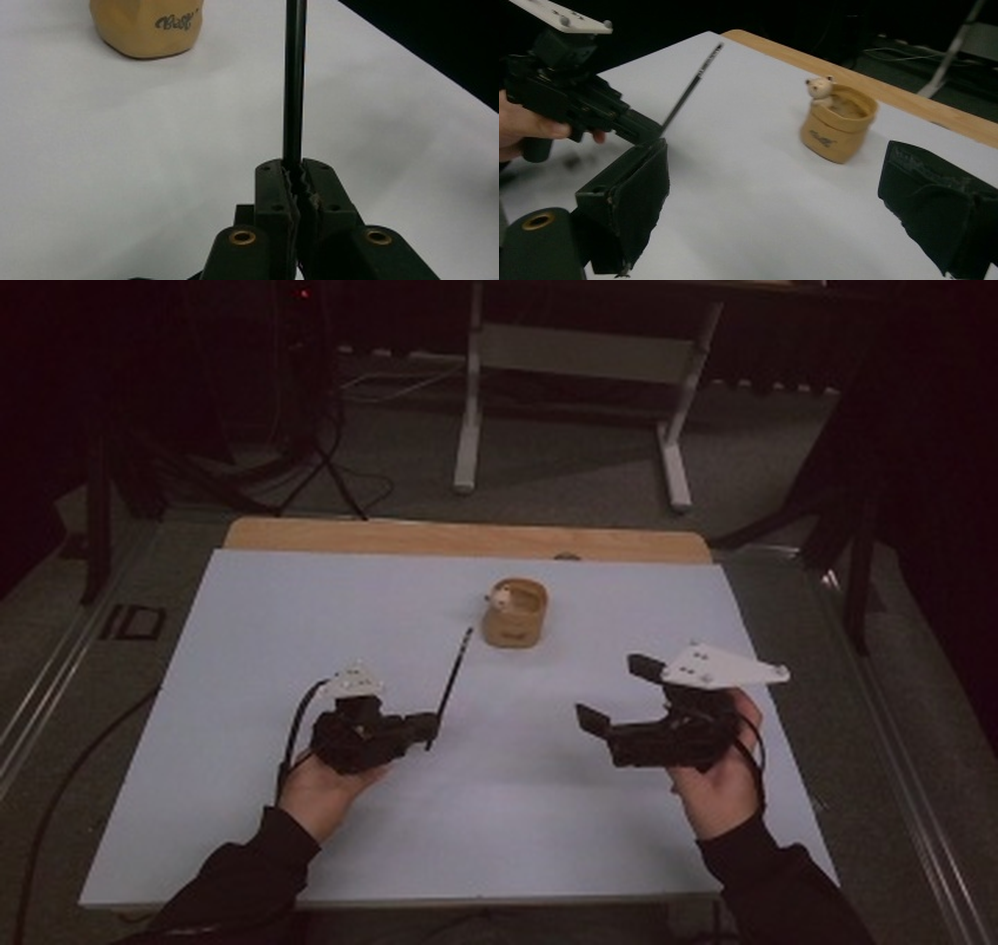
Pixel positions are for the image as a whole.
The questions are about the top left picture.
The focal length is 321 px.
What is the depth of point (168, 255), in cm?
16.1
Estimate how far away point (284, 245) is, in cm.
7.9
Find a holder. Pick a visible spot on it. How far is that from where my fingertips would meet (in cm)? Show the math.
Where the fingertips would meet: at (290, 195), depth ≈ 11.2 cm
Holder: at (145, 25), depth ≈ 22.3 cm
Forward = object depth − fingertip depth = 22.3 − 11.2 = 11.1 cm
Right of the fingertips ≈ -9.1 cm
Down from the fingertips ≈ -11.3 cm
Distance = √(forward² + right² + down²) = √(11.1² + (-9.1)² + (-11.3)²) = 18.3 cm
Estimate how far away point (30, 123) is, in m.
0.180
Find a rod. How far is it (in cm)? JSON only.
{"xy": [294, 82], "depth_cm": 10.0}
